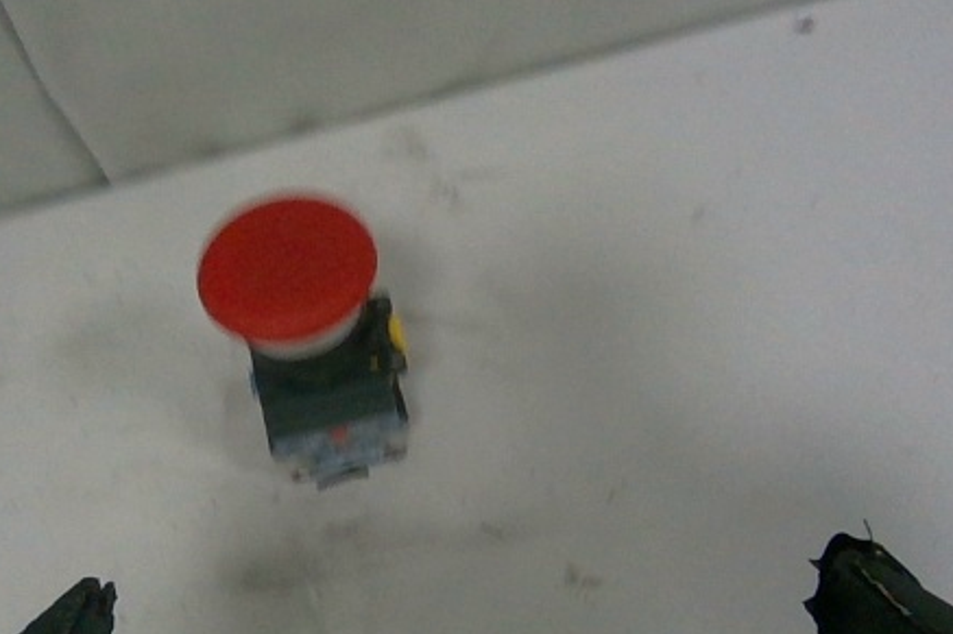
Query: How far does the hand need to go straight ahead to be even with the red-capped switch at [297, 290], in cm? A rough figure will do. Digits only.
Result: 9
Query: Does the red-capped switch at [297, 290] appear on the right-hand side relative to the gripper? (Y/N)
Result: N
